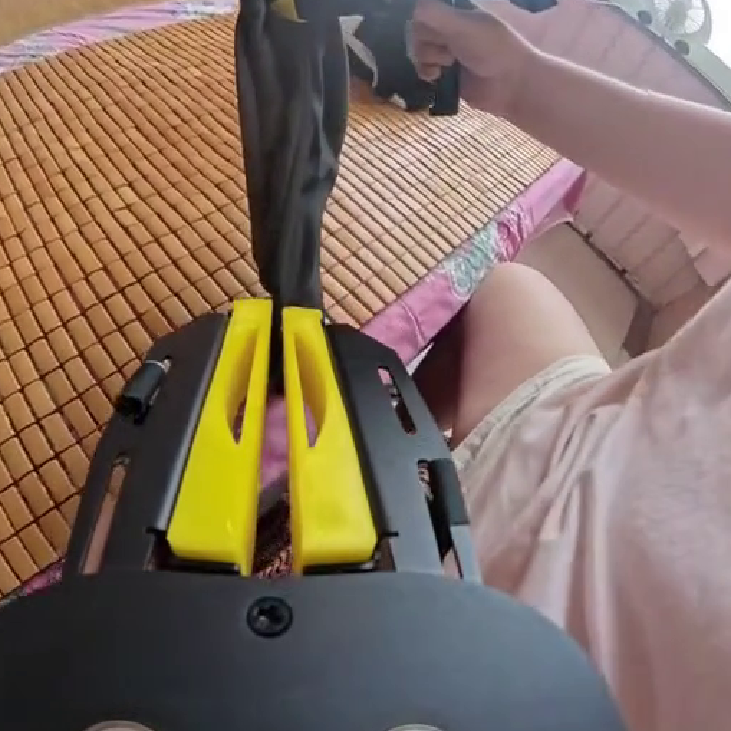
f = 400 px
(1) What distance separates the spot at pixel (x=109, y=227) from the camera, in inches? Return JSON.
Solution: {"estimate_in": 16.1}
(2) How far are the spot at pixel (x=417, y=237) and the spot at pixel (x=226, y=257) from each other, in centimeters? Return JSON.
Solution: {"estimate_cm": 27.6}
